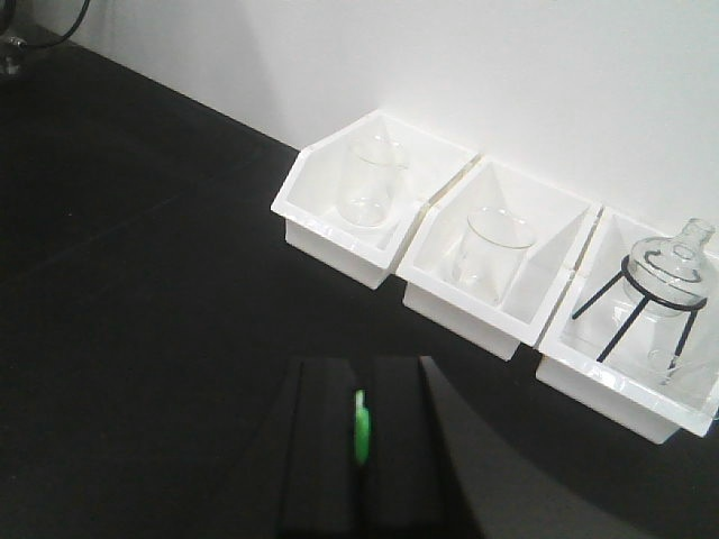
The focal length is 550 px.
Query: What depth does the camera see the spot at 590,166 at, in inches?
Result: Approx. 26.2 inches.
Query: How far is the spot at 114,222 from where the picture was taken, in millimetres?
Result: Approx. 636 millimetres.
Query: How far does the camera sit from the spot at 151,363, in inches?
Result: Approx. 19.5 inches.
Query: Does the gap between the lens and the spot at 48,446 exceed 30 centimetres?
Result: Yes.
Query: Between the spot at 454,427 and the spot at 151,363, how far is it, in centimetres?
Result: Approx. 45.9 centimetres.
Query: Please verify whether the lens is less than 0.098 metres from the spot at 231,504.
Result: Yes.
